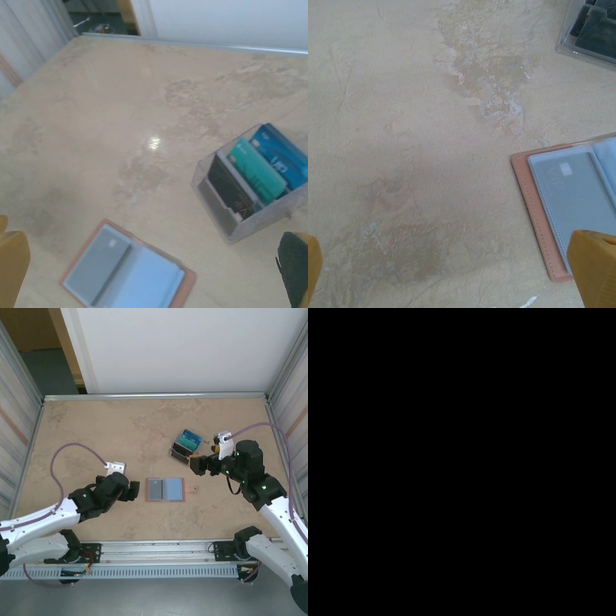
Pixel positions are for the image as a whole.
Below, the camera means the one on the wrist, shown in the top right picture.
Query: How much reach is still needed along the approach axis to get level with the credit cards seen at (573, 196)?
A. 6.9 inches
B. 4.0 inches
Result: B.
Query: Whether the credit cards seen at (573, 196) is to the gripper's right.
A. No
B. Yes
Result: B.
